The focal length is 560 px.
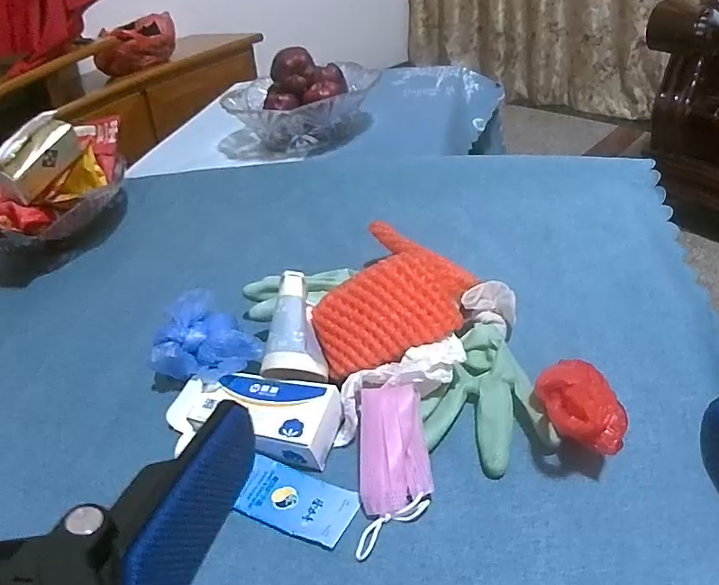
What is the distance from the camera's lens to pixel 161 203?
769mm

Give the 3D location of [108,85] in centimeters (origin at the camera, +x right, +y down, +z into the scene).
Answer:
(-72.3, -54.0, 134.8)

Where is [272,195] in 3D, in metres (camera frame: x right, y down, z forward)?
(-0.117, -0.125, 0.718)

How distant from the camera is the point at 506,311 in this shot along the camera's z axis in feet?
1.399

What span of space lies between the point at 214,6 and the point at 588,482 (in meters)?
2.020

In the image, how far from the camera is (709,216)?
1.378 m

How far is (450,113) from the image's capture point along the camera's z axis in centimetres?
93.1

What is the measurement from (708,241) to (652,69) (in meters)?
1.012

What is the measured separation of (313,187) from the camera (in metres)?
0.718

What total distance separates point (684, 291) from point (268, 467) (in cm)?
38.9

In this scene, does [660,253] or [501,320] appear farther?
[660,253]

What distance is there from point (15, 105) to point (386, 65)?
1885 millimetres

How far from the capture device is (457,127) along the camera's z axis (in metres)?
0.937

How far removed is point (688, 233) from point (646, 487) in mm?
1304

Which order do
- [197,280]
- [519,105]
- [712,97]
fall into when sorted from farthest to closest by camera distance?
[519,105] → [712,97] → [197,280]

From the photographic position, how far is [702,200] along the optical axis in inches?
49.05

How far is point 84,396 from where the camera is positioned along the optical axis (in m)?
0.467

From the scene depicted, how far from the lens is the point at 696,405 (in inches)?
13.52

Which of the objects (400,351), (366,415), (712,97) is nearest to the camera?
(366,415)

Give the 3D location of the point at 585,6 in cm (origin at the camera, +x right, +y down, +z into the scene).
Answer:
(90.1, -119.3, 193.8)

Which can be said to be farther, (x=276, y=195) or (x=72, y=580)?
(x=276, y=195)

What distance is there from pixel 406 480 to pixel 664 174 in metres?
1.318

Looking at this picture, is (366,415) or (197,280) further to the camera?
(197,280)
